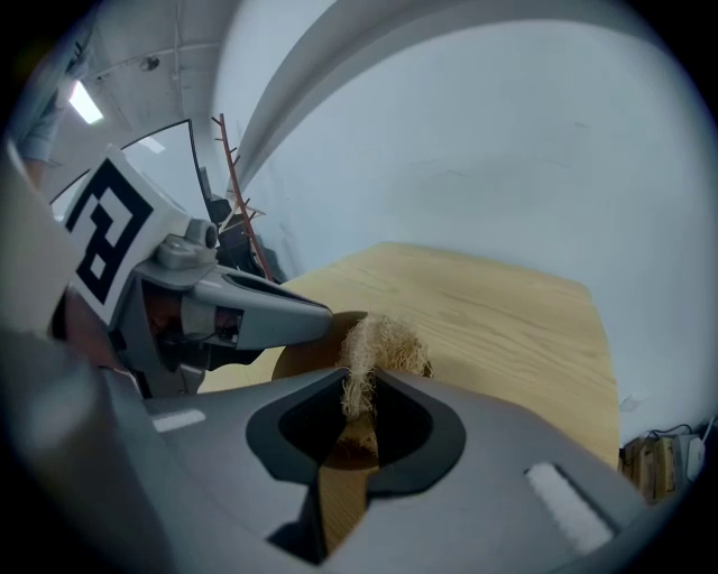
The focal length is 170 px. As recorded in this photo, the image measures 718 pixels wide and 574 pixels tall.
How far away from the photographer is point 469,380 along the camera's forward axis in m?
0.142

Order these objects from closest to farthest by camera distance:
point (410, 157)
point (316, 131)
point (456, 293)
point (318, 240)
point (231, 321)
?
point (231, 321), point (456, 293), point (410, 157), point (316, 131), point (318, 240)

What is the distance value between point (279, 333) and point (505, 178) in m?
0.460

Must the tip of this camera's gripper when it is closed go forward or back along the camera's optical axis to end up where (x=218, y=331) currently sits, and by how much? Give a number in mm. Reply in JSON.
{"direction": "back", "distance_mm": 19}

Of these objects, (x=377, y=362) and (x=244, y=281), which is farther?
(x=244, y=281)

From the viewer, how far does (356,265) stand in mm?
433

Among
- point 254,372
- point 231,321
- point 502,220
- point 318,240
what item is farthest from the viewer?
point 318,240

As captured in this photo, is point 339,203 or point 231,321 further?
point 339,203

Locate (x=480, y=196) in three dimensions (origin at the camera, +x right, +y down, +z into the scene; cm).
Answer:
(26.7, -19.6, 30.9)

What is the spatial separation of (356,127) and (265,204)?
46.17 inches

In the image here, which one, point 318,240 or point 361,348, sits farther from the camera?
point 318,240

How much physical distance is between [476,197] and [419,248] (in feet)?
0.654

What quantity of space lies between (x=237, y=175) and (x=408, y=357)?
7.159ft

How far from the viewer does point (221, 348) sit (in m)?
0.096

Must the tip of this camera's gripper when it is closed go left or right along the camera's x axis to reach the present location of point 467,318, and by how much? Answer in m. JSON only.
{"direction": "right", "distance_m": 0.155}

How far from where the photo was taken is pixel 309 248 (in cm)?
102.3

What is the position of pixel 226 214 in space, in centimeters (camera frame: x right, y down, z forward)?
(-92.2, -47.1, 92.4)

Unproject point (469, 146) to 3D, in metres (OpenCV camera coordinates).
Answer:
(0.234, -0.299, 0.269)

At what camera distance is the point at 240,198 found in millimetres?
866

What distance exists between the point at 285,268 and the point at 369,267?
1.424 meters

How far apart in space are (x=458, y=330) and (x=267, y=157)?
1.356 metres

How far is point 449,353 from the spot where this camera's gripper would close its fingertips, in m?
0.132

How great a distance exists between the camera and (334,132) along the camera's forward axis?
0.482m

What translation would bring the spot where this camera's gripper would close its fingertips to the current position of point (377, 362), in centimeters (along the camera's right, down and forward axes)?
(1.8, 0.2, 0.4)

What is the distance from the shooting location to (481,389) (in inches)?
5.14

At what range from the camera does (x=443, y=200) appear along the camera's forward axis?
0.375m

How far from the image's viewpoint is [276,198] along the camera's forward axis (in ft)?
3.442
